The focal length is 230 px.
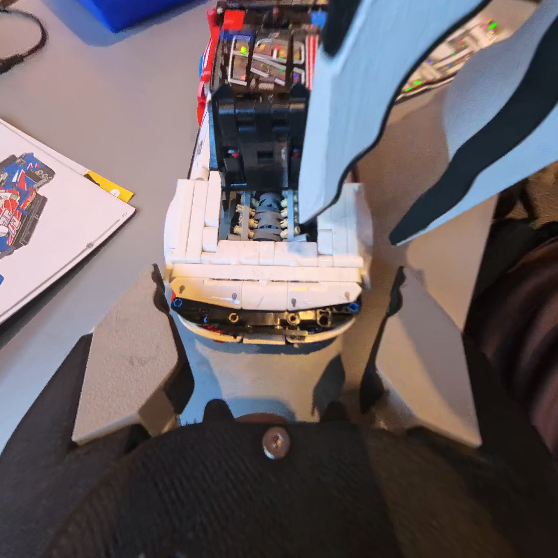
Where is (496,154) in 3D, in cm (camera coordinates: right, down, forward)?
(7.1, -4.1, 7.7)

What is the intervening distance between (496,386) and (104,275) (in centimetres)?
22.2

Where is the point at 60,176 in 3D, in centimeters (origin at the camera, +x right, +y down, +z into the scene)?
(-18.9, -8.9, 20.2)

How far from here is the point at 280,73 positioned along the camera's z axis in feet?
0.460

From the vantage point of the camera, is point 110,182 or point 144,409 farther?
point 110,182

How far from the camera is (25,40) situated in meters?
0.263

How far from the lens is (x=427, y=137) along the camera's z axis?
0.216m

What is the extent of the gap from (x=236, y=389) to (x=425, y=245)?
17.4 centimetres

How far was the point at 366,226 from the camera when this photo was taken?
0.136 metres

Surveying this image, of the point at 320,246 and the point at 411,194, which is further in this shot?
the point at 411,194

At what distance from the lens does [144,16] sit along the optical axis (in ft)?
0.885

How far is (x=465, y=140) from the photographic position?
9.0cm

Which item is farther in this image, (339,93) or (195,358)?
(195,358)

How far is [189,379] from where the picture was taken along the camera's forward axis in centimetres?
7.4

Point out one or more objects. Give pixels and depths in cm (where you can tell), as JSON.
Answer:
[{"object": "Lego car", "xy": [265, 259], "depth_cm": 12.8}, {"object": "shiny sticker sheet", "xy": [452, 51], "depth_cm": 25.0}, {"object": "blue bin", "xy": [136, 12], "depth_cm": 26.1}, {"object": "black cable", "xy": [42, 40]}, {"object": "open instruction booklet", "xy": [60, 226], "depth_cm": 18.4}, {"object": "grey table", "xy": [105, 105], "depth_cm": 23.0}]

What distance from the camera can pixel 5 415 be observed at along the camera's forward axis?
145 millimetres

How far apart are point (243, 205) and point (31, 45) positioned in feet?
1.135

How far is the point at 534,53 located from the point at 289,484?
0.133 meters
